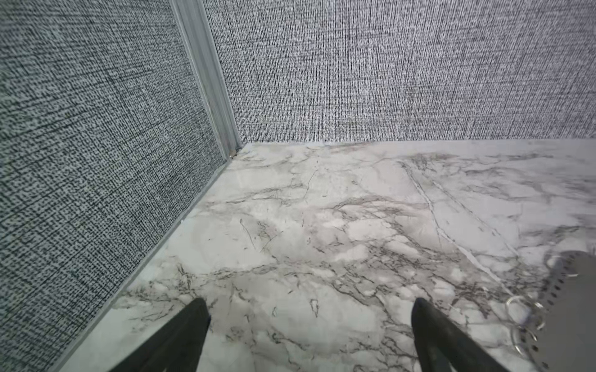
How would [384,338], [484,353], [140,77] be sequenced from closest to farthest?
[484,353] < [384,338] < [140,77]

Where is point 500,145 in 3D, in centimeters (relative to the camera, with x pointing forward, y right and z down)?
(38.9, 36.2, -8.0)

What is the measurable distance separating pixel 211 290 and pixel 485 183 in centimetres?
39.5

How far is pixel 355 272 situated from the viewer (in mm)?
221

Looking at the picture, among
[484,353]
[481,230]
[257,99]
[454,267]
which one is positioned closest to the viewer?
[484,353]

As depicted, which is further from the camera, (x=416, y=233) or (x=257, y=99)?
(x=257, y=99)

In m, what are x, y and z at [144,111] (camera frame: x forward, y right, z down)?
(0.324, -0.254, -0.116)

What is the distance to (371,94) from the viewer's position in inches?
17.36

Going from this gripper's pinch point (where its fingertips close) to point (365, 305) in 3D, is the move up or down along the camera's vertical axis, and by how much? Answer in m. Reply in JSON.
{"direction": "down", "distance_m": 0.049}

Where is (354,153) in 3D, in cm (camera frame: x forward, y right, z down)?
(41.6, 9.6, -7.1)

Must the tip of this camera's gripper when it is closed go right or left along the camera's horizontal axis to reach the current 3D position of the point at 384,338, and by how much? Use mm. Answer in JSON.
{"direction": "right", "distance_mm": 65}

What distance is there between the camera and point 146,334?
0.634 ft

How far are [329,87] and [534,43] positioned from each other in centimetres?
35.8

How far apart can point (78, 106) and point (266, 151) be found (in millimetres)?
278

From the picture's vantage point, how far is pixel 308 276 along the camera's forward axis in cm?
22.2

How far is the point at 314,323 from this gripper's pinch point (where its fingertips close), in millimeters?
110

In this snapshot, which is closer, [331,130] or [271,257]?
[271,257]

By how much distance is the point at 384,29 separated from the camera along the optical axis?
14.97 inches

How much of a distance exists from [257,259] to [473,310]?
21.5cm

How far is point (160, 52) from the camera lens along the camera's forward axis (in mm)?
351

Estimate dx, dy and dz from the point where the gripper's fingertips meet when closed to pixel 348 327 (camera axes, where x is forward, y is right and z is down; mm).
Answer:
(88, 37, 60)

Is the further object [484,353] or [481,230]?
[481,230]

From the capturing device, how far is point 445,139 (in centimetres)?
46.1

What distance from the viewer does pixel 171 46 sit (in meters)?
0.374

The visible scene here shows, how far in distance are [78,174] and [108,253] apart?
3.96 inches

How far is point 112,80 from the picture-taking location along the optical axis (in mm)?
280

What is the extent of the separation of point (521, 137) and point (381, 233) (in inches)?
16.89
